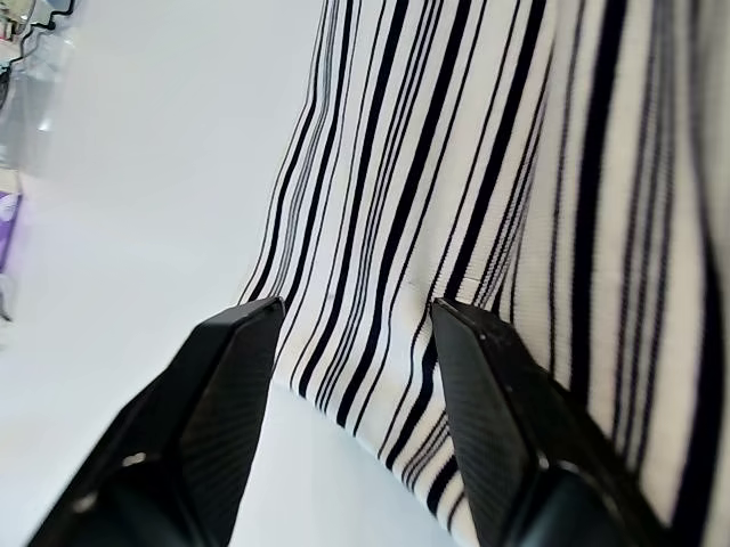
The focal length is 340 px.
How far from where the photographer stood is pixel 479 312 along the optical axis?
0.08 m

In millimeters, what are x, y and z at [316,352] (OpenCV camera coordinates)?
(-20, 24, 135)

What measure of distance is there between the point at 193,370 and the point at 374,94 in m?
0.12

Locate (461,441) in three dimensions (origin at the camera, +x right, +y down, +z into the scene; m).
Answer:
(0.021, 0.033, 0.075)

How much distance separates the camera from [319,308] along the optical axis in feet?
0.45

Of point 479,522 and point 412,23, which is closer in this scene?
point 479,522

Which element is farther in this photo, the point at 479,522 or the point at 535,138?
the point at 535,138

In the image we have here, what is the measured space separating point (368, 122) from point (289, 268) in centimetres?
6.8

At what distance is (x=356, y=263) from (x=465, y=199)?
46 mm

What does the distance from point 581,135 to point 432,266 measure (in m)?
0.05

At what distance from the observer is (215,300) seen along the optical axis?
18.4 centimetres

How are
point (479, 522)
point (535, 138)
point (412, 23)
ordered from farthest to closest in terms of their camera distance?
point (412, 23), point (535, 138), point (479, 522)

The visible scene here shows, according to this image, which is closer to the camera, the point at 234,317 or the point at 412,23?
the point at 234,317

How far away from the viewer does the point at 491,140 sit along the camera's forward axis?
98mm

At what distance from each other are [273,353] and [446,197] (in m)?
0.07

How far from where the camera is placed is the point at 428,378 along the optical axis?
101 millimetres

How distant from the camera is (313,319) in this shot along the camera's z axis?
13.9 centimetres

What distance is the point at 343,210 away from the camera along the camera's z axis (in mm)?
135

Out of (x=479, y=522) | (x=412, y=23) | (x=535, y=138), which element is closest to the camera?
(x=479, y=522)

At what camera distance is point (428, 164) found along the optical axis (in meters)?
0.11

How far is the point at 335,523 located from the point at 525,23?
0.544 ft

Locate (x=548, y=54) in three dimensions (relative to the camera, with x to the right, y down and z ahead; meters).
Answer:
(0.047, -0.061, 0.088)

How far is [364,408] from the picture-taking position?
11.9 centimetres
